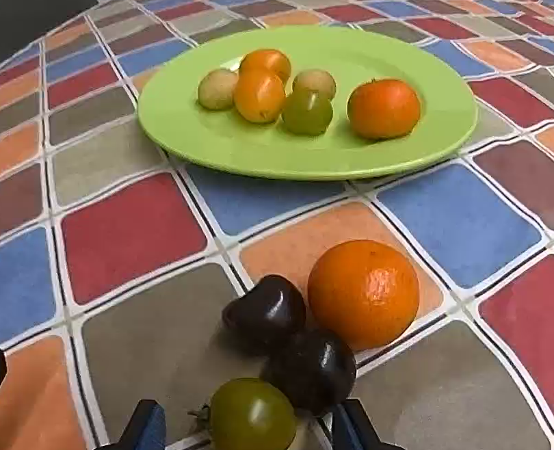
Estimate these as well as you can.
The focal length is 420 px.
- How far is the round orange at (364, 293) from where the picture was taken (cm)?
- 13.1 cm.
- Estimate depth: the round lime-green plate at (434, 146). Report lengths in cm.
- 20.7 cm.
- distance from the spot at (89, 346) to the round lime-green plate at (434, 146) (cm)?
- 19.0 cm.
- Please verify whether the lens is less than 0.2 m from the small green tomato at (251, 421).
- Yes.
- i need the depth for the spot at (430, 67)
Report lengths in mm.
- 288 mm.
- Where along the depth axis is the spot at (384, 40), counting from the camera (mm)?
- 322 mm.
